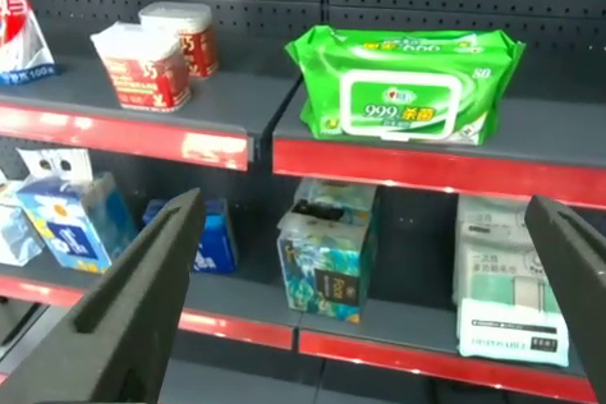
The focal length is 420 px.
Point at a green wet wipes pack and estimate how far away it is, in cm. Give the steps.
Location: (404, 83)
Edge pixels: (306, 82), (505, 88)
Apparent span = √((505 − 306)² + (88 − 82)²) = 199 px
Physical span ≈ 19.6 cm
Distance from the camera = focal length × physical span / apparent span = 420 × 19.6 / 199 = 41.4 cm
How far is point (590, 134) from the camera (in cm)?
47.3
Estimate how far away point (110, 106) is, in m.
0.494
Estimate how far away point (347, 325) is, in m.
0.732
